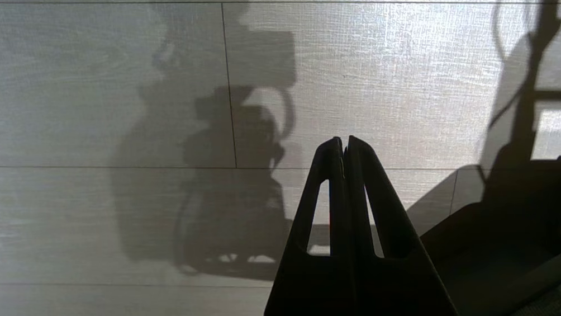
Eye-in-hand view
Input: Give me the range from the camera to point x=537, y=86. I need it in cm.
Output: 38.9 centimeters
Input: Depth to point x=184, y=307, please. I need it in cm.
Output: 57.7 centimeters
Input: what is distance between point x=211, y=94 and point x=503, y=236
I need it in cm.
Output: 42.4 centimeters
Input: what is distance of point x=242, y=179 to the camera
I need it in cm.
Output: 47.4 centimeters
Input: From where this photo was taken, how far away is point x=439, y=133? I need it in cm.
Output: 42.3 centimeters
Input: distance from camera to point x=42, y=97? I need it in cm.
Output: 46.1 centimeters
